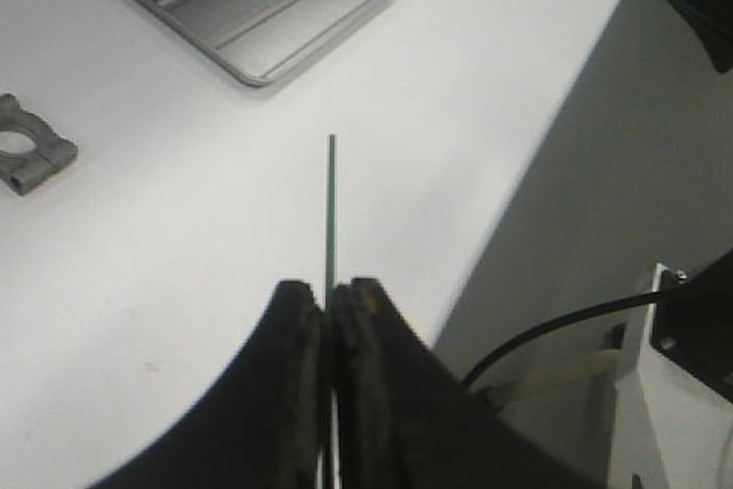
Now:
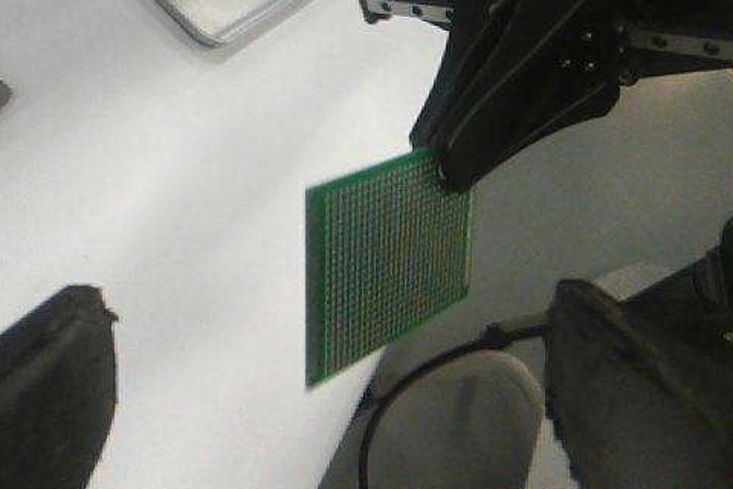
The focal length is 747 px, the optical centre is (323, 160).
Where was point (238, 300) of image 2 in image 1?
hidden
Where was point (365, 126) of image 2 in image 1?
[417, 141]
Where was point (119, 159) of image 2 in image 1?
[175, 196]
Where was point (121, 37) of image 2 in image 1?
[175, 91]
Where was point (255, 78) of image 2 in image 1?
[303, 111]
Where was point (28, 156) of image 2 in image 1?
[94, 201]
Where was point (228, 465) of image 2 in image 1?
hidden
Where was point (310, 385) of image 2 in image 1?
moved
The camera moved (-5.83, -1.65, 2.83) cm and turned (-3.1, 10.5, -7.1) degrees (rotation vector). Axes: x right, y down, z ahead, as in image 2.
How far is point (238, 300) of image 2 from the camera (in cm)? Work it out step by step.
Match in image 1: hidden, so can't triangulate
Depth ≈ 36.6 cm
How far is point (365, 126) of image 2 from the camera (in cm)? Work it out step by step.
Match in image 1: (417, 141)
Lens distortion: small
With the camera's turn undone = (417, 141) rotated by (3.1, -10.5, 7.1) degrees = (284, 104)
Shift in x = 284 - 365 = -81 px
Pixels from centre = 284 - 323 = -39 px
Depth = (focal length * move right - pixels from centre * move ahead) / shift = (747 * (-5.83) - (-39) * 2.83) / (-81) = (-4355.01 - (-110.37)) / (-81) = -4244.64 / (-81) = 52.4 cm
